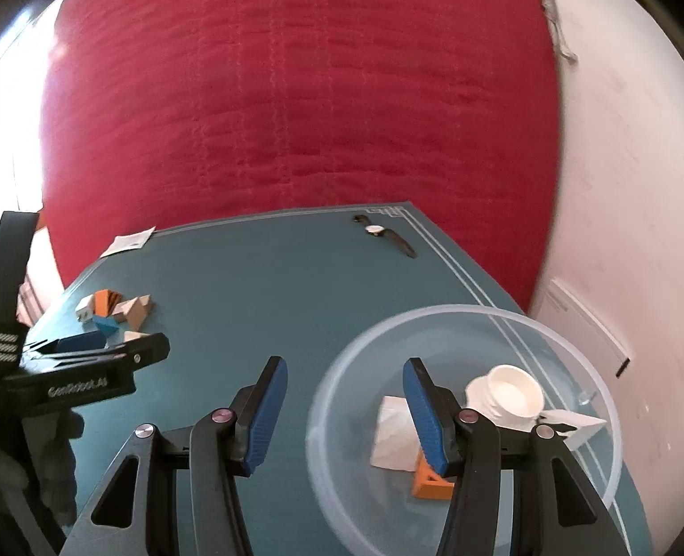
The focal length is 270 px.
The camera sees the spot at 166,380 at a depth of 20.3 cm.
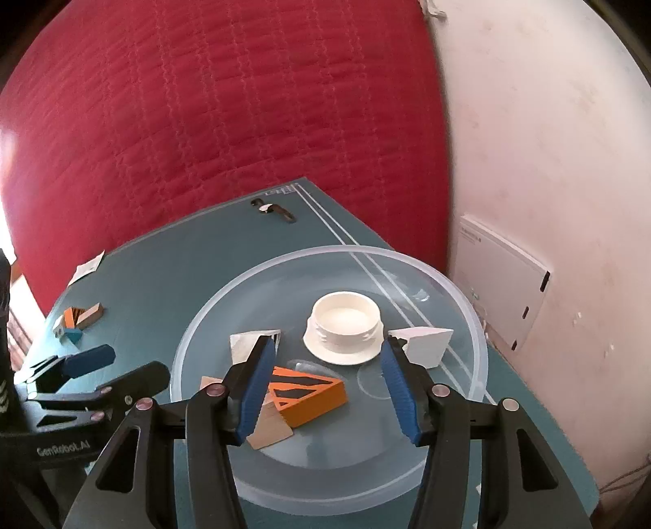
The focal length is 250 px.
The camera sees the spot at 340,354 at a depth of 17.7 cm.
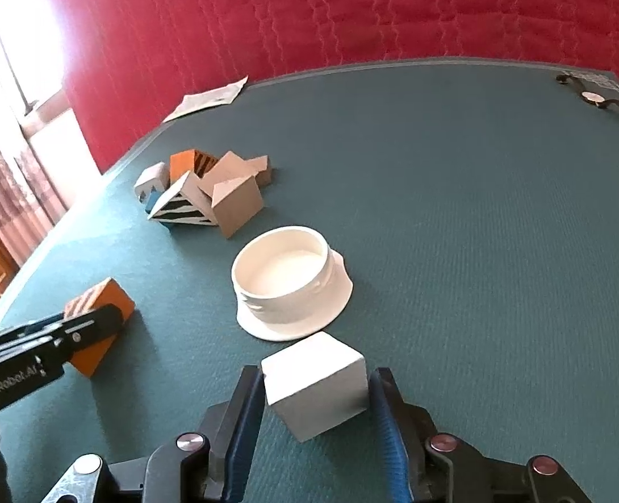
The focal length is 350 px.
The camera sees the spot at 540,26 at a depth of 37.0 cm.
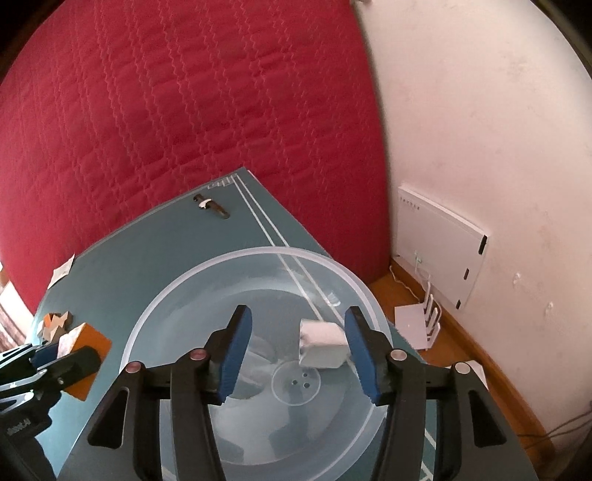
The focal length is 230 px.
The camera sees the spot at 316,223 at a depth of 78.5 cm.
